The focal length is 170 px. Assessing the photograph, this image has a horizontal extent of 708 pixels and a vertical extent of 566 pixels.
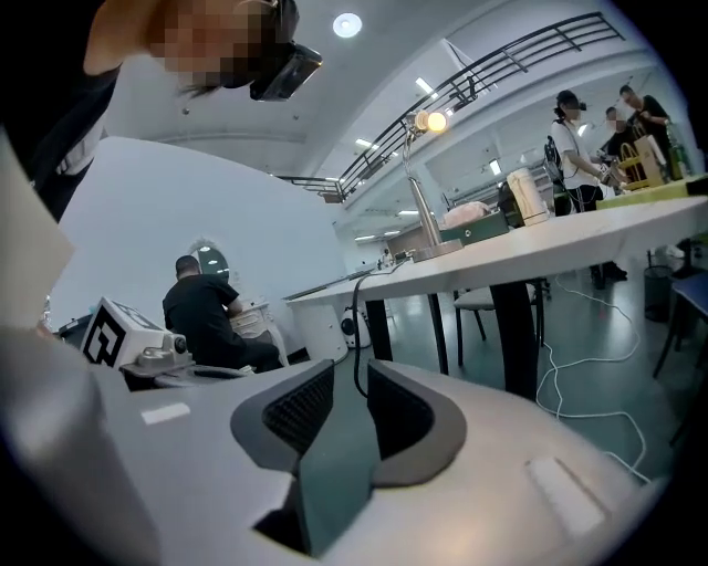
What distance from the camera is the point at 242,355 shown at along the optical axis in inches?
38.40

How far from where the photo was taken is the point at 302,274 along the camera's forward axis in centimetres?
204.9

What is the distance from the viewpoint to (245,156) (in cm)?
453.5

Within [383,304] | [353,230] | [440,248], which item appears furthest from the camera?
[353,230]

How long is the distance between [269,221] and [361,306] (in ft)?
4.960

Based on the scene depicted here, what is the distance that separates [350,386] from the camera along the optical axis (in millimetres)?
1093

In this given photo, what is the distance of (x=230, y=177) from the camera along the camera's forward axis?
5.358 ft

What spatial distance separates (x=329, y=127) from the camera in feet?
13.317

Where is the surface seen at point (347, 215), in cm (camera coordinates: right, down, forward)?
(-7.0, -181.8, 458.0)

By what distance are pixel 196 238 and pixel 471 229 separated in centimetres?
220.5

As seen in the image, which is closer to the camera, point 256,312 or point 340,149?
point 256,312

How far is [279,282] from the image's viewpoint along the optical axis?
1.854 metres

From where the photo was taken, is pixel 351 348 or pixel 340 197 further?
pixel 340 197

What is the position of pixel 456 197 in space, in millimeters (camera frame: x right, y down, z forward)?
(1978, -1527, 2647)

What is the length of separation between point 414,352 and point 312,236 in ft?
6.080

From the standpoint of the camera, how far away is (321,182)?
5038 millimetres

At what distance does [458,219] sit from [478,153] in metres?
3.743
